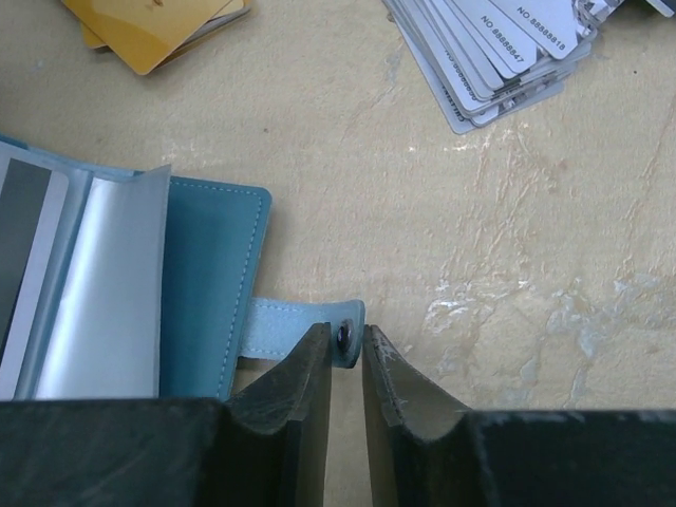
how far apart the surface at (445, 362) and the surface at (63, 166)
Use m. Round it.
0.16 m
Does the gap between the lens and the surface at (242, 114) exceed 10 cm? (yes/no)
yes
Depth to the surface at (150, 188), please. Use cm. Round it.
17 cm
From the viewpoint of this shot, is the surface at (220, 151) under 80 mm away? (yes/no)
no
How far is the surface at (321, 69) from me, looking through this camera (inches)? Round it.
8 in
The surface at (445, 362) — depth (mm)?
174 mm
